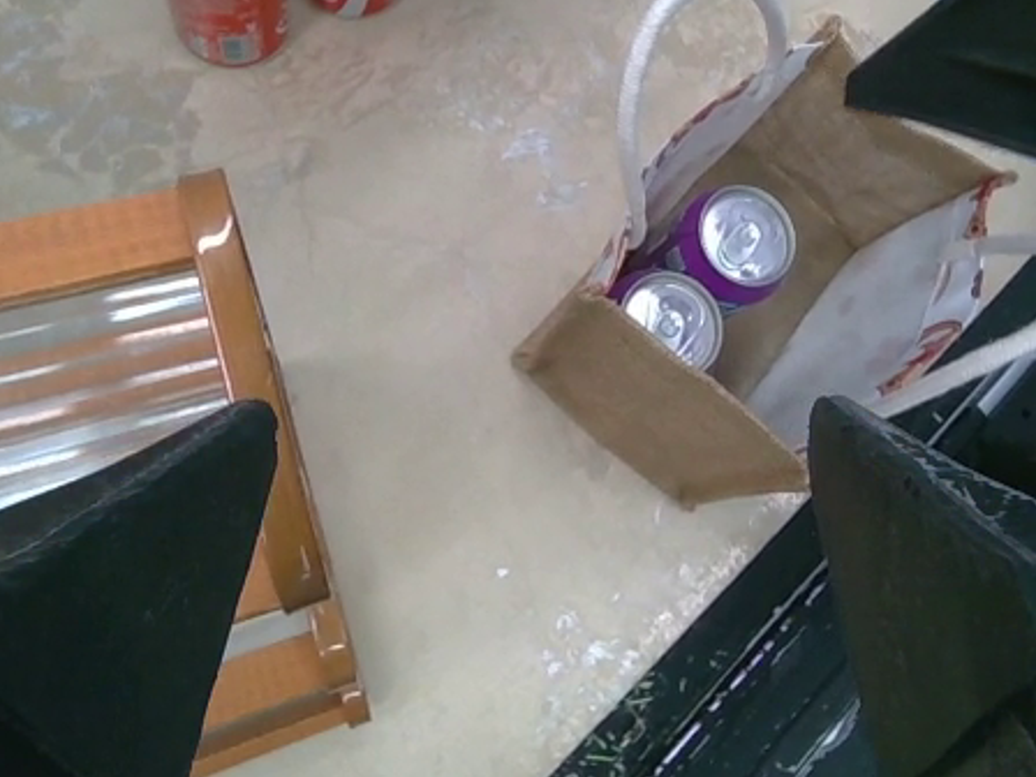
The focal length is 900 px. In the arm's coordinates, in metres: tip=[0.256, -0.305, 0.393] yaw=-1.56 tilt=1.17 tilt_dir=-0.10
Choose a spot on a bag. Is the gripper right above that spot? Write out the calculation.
Bag: pixel (831, 167)
Where the gripper would land: (390, 523)
Offset right in the picture ≈ 0.241 m
Offset up in the picture ≈ 0.205 m
Picture right, in the arm's axes = (cos(yaw), sin(yaw)) = (cos(-1.56), sin(-1.56)) = (0.011, -1.000)
Picture up, in the arm's axes = (-sin(yaw), cos(yaw)) = (1.000, 0.011)
Move = offset right * picture right + offset up * picture up = 0.241 * (0.011, -1.000) + 0.205 * (1.000, 0.011) = (0.208, -0.239) m
Goal = tip + move = (0.256, -0.305) + (0.208, -0.239) = (0.464, -0.544) m
Length of the move = sqrt(0.208^2 + (-0.239)^2) = 0.317 m
Lined up (within 0.02 m)? 0.317 >= 0.02, so no
